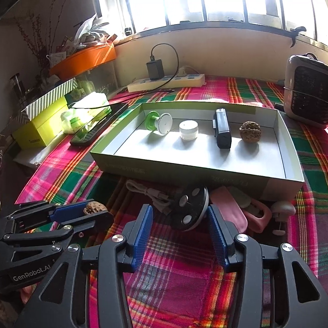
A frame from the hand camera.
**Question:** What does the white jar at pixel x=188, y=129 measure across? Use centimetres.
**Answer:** 2.6 centimetres

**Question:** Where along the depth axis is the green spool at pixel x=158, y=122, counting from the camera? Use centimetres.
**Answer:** 21.5 centimetres

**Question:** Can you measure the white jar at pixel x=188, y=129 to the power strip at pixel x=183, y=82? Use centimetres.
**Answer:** 27.2 centimetres

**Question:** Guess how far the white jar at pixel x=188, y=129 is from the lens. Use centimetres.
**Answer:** 20.4 centimetres

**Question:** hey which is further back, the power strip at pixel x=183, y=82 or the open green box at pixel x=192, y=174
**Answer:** The power strip

